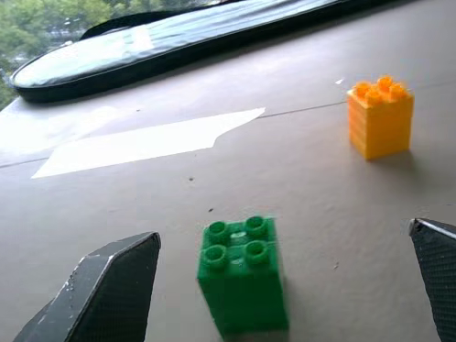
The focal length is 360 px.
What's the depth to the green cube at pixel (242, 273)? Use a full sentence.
The distance from the camera to the green cube at pixel (242, 273) comes out to 5.0 inches.
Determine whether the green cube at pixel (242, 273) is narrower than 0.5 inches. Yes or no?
No.
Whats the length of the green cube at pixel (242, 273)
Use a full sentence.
Taking its longest dimension, the green cube at pixel (242, 273) measures about 1.8 inches.
